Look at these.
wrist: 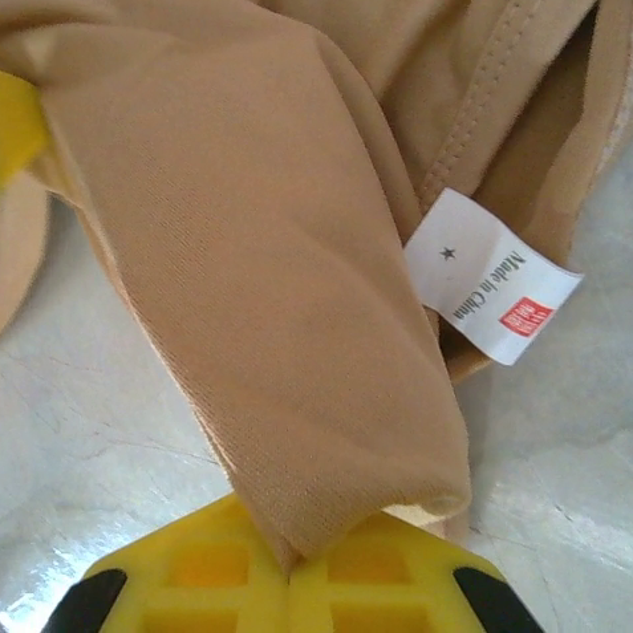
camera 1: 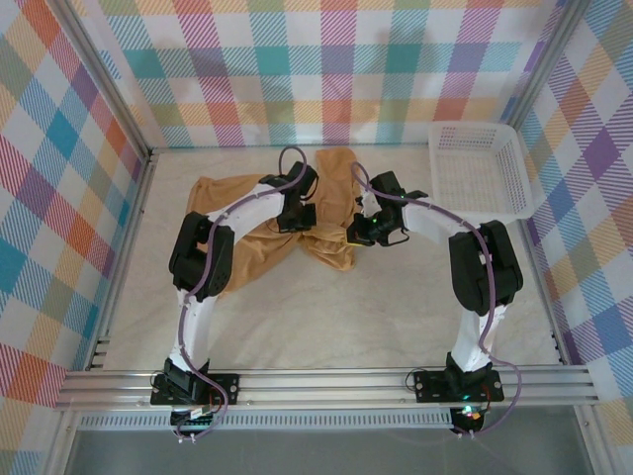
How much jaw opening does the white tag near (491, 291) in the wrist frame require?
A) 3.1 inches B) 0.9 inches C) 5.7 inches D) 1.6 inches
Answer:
B
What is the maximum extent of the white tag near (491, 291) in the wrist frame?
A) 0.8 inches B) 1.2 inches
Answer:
B
